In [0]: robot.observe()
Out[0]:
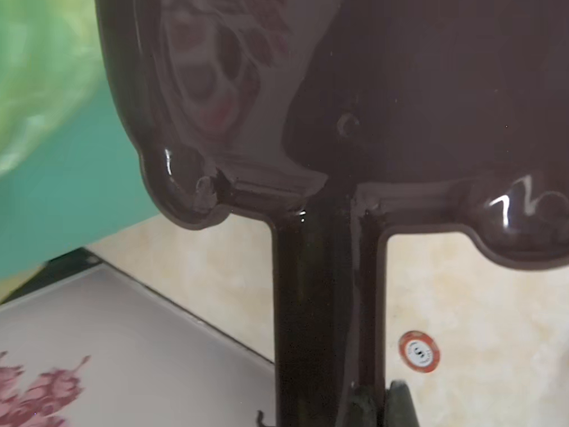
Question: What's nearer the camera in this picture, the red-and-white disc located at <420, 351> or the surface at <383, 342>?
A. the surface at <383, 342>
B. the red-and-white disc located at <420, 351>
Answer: A.

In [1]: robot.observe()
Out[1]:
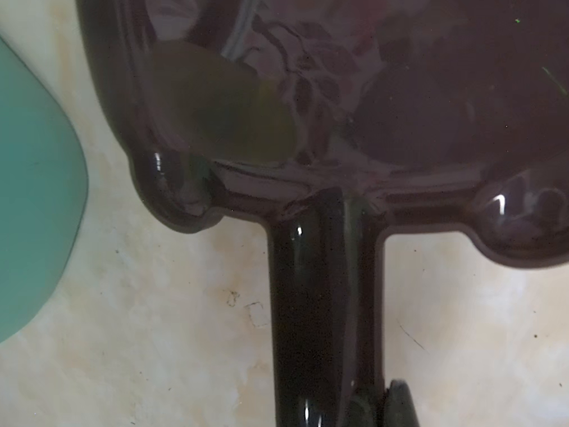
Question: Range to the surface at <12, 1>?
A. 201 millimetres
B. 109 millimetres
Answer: A.

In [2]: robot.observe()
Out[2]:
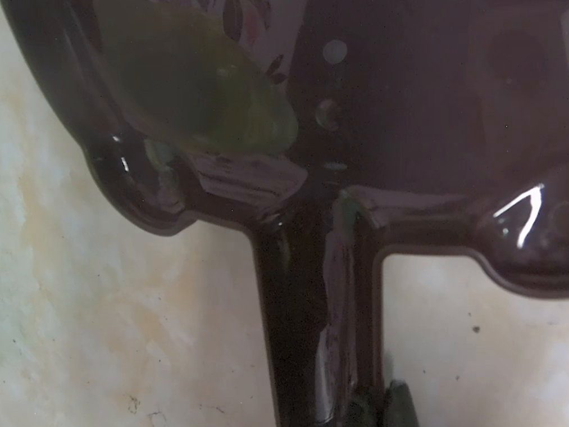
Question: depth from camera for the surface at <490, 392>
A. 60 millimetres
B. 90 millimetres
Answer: B.

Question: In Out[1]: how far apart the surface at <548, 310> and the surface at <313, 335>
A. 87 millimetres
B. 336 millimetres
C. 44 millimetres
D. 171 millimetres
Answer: A.

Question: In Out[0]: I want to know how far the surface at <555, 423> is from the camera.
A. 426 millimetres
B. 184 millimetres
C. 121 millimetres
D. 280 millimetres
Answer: D.

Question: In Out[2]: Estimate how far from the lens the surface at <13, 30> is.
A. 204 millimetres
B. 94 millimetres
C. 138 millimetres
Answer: C.

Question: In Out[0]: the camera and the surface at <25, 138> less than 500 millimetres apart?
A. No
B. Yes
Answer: B.

